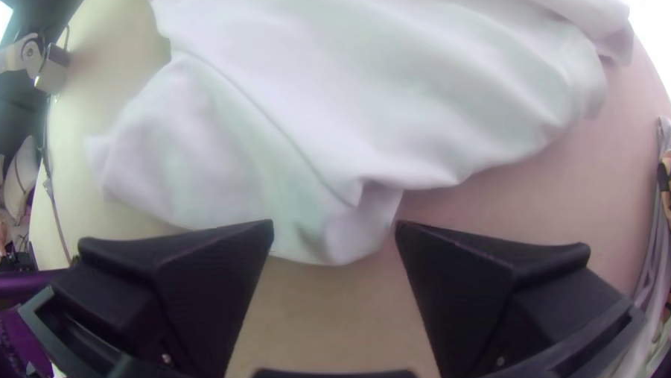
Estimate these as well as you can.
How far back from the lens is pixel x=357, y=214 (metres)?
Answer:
Roughly 0.117 m from the viewpoint.
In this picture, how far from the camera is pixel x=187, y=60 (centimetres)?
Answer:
It's roughly 12.3 cm from the lens.
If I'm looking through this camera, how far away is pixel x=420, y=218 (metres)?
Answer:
I'd say 0.133 m.
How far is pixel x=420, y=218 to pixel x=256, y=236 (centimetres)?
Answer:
approx 8.4 cm
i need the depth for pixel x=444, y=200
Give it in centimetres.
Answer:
It's 13.1 cm away.
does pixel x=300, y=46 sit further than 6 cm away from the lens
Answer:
Yes.
